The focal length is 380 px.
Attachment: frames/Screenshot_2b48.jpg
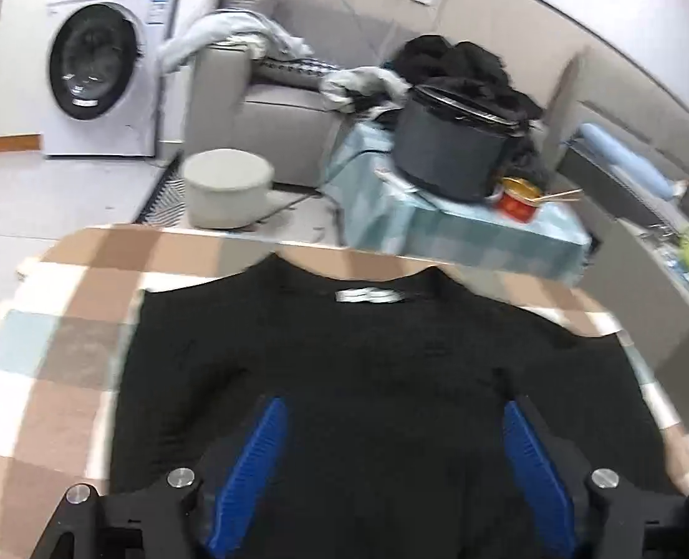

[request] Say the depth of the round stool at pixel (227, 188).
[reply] 116.4 cm
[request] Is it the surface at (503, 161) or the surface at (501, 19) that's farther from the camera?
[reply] The surface at (501, 19)
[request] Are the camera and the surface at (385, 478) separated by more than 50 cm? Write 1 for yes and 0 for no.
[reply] 0
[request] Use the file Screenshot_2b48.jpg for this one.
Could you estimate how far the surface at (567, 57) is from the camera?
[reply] 207.8 cm
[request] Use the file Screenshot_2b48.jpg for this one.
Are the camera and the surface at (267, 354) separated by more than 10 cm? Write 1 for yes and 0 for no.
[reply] 1
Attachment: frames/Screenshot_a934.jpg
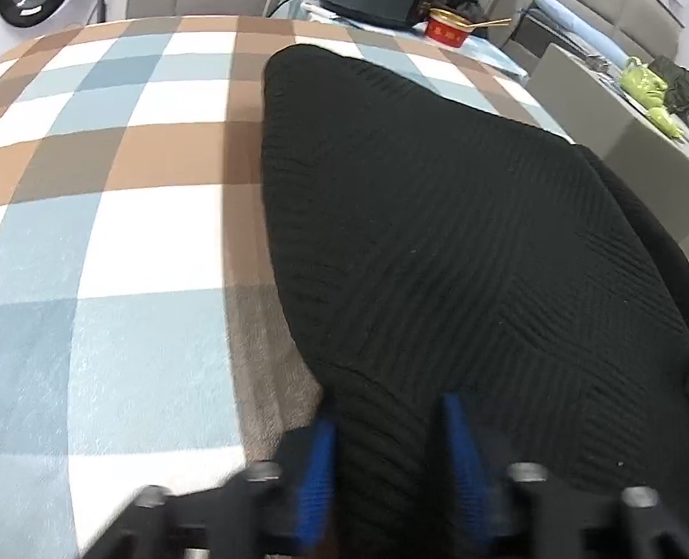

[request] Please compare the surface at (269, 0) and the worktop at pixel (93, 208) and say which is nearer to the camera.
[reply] The worktop at pixel (93, 208)
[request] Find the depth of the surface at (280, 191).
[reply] 16.6 cm
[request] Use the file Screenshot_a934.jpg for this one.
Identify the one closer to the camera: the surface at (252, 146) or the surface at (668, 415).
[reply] The surface at (668, 415)
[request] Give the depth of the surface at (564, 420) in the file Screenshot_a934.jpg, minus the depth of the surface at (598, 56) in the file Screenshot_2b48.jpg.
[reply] -183.1 cm
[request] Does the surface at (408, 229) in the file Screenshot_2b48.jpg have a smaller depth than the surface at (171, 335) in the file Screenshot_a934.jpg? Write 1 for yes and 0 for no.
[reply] 0
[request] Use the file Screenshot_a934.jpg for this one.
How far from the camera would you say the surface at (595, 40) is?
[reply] 176.1 cm
